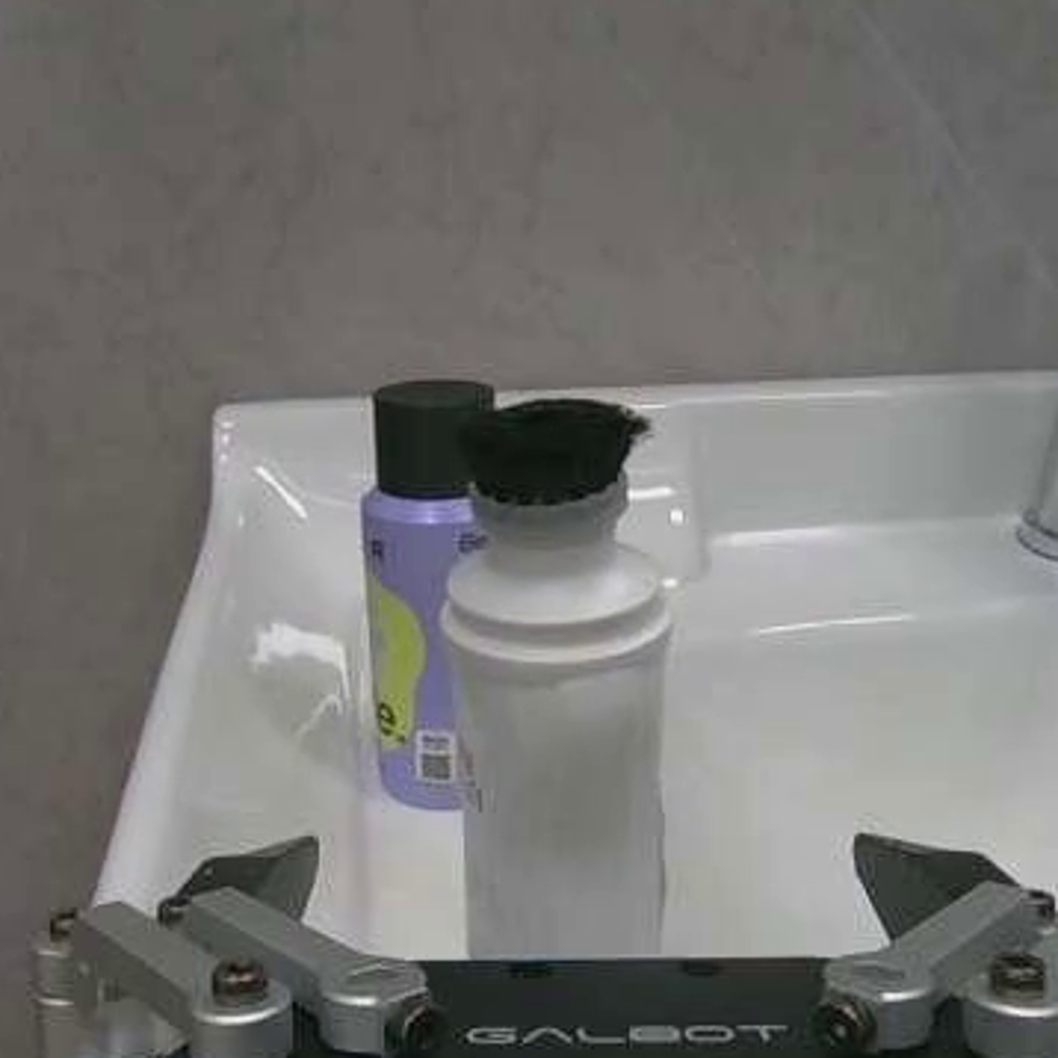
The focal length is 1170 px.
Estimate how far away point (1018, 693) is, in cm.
49.8
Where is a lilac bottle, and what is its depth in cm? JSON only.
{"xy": [418, 601], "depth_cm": 32.0}
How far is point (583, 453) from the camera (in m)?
0.184
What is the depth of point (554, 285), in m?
0.527
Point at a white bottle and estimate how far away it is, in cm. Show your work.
Position in the image: (560, 681)
Endpoints: (459, 678), (663, 678)
Span in pixels = 663 - 459 = 204 px
Actual span ≈ 3.5 cm
Depth = focal length * actual span / span in pixels = 1170 * 3.5 / 204 = 20.1 cm
